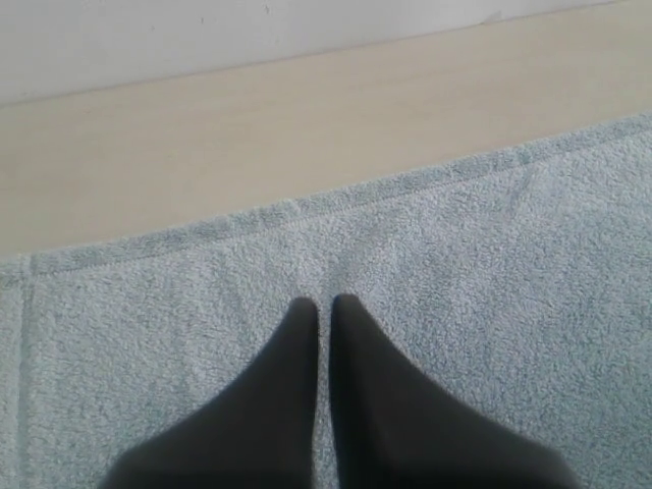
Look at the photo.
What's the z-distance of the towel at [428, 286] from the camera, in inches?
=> 11.2 in
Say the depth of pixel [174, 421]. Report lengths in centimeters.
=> 23.8 cm
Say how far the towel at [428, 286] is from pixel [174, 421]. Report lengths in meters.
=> 0.149 m
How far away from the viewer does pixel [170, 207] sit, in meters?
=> 0.316 m
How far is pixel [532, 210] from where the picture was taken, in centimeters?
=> 32.1 cm
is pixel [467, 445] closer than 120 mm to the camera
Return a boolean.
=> true
